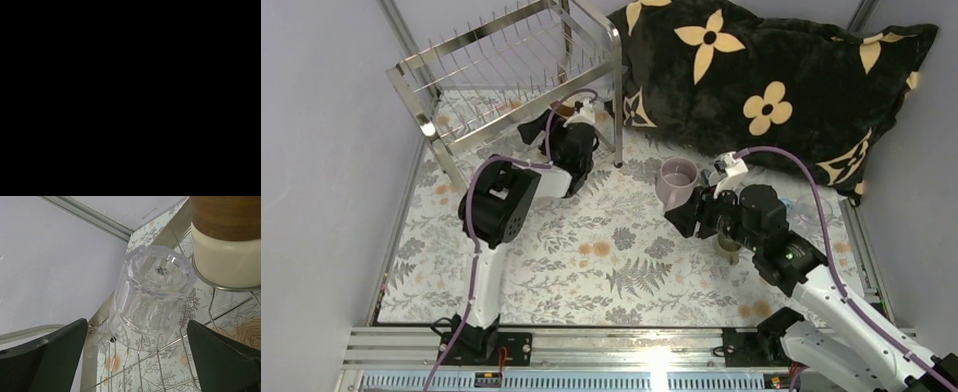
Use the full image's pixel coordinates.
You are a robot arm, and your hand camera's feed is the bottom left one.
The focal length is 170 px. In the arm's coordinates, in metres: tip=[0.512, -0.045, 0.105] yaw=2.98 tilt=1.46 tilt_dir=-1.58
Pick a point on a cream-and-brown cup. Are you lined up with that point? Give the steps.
Cream-and-brown cup: at (233, 239)
Spot straight below the gripper: (151, 327)
Offset right in the image ≈ 0.092 m
Offset up in the image ≈ 0.025 m
Image right, in the arm's axes = (cos(yaw), sin(yaw)) = (cos(2.98), sin(2.98)) = (-0.987, 0.161)
Image up, in the arm's axes = (-sin(yaw), cos(yaw)) = (-0.161, -0.987)
Move = offset right × image right + offset up × image up = 0.092 × (-0.987, 0.161) + 0.025 × (-0.161, -0.987) = (-0.095, -0.010) m
New position = tip + move = (0.512, -0.045) + (-0.095, -0.010) = (0.417, -0.055) m
Distance to move = √((-0.095)² + (-0.010)²) = 0.096 m
Lined up (within 0.02 m)? 0.096 ≥ 0.02, so no
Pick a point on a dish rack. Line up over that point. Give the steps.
Dish rack: at (140, 369)
Spot straight below the gripper: (151, 327)
Offset right in the image ≈ -0.132 m
Offset up in the image ≈ -0.016 m
Image right, in the arm's axes = (cos(yaw), sin(yaw)) = (cos(2.98), sin(2.98)) = (-0.987, 0.161)
Image up, in the arm's axes = (-sin(yaw), cos(yaw)) = (-0.161, -0.987)
Move = offset right × image right + offset up × image up = -0.132 × (-0.987, 0.161) + (-0.016) × (-0.161, -0.987) = (0.133, -0.005) m
New position = tip + move = (0.512, -0.045) + (0.133, -0.005) = (0.645, -0.050) m
Distance to move = √(0.133² + (-0.005)²) = 0.133 m
Lined up to begin with (within 0.02 m)? 0.133 ≥ 0.02, so no
